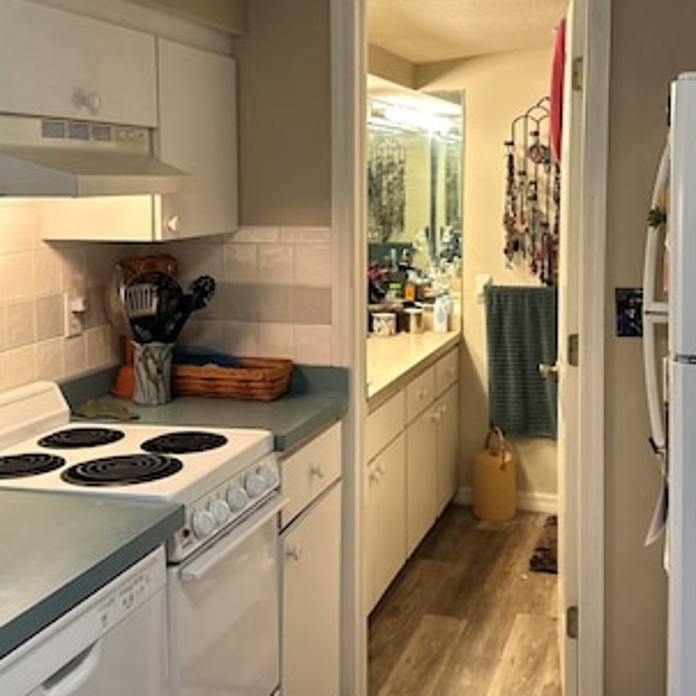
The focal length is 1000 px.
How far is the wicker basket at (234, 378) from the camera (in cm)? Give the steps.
Opposite edges: (172, 374), (292, 381)
Physical size ≈ 34.1 cm
Size in the image = sqrt((292 - 172)^2 + (381 - 374)^2) = 120 px
Depth = focal length * physical size / size in the image = 1000 * 34.1 / 120 = 284.2 cm
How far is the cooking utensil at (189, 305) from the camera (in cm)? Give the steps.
Opposite edges: (215, 278), (163, 337)
Physical size ≈ 22.4 cm
Size in the image = sqrt((215 - 163)^2 + (337 - 278)^2) = 79 px
Depth = focal length * physical size / size in the image = 1000 * 22.4 / 79 = 283.5 cm
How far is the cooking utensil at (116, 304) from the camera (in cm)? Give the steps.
Opposite edges: (117, 261), (121, 337)
Physical size ≈ 21.9 cm
Size in the image = sqrt((121 - 117)^2 + (337 - 261)^2) = 76 px
Depth = focal length * physical size / size in the image = 1000 * 21.9 / 76 = 288.2 cm
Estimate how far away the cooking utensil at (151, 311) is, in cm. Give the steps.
Opposite edges: (155, 271), (155, 343)
Physical size ≈ 20.5 cm
Size in the image = 343 - 271 = 72 px
Depth = focal length * physical size / size in the image = 1000 * 20.5 / 72 = 284.7 cm
